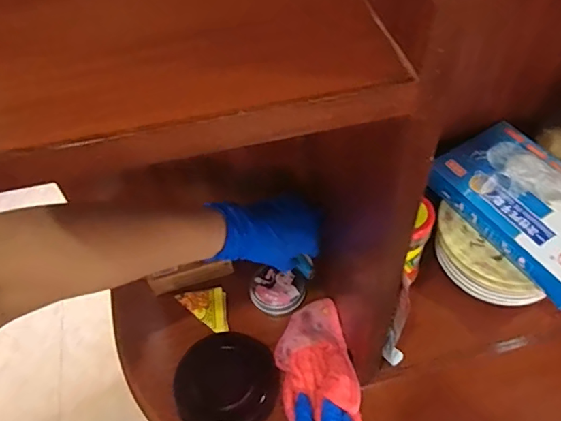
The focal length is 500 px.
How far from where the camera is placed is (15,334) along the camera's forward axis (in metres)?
1.476

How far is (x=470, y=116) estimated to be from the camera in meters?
0.597

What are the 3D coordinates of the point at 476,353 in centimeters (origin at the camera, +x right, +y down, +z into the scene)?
(22.9, 16.6, 55.9)

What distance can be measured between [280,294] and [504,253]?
0.872 feet

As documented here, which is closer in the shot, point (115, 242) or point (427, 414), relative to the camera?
point (115, 242)

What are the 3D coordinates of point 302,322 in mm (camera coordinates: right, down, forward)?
(27, 134, 583)

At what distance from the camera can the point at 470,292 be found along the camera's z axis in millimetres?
598

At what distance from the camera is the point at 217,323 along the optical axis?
61.3 centimetres

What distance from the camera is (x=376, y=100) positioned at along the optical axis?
0.769 feet

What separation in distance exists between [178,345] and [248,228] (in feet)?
0.667

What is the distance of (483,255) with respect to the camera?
55.1 centimetres

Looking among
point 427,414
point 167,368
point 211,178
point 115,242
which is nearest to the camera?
point 115,242

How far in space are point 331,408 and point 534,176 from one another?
13.15 inches

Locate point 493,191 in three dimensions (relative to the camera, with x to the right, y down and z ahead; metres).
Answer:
(0.243, -0.021, 0.550)

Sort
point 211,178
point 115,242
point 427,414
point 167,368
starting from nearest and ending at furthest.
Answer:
point 115,242
point 427,414
point 167,368
point 211,178

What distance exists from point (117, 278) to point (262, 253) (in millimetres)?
159

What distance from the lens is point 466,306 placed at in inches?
23.32

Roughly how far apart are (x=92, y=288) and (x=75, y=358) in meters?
1.249

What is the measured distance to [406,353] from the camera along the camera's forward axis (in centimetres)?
57.2

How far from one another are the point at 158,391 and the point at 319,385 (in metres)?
0.189

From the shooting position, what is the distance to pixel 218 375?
56.0cm

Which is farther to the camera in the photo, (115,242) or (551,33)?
(551,33)
